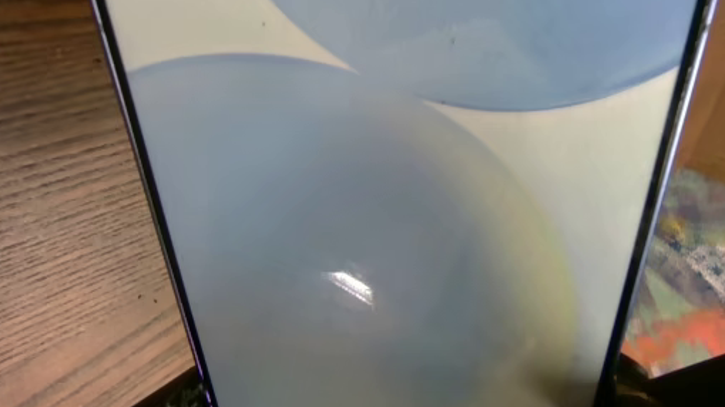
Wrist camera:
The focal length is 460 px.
the phone at (406, 128) camera depth	6.4 centimetres
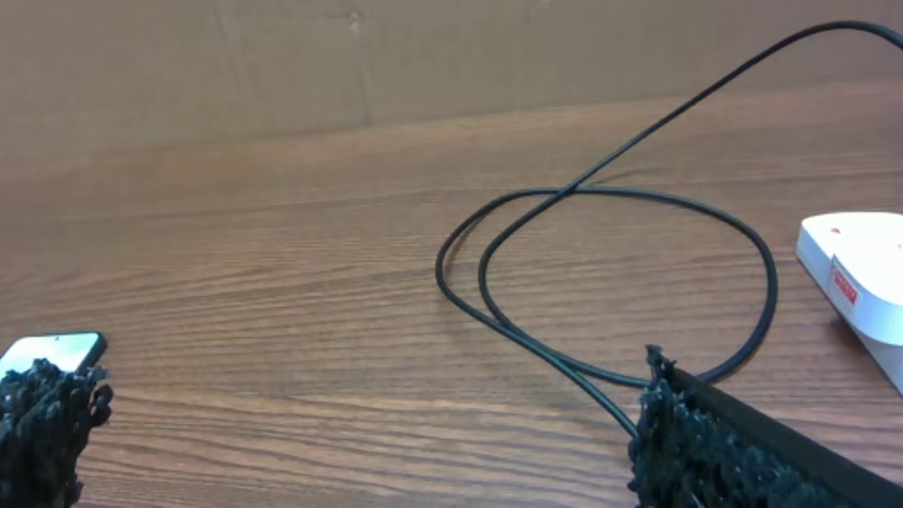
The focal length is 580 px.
the white plug block at (869, 252) camera depth	28.2 centimetres
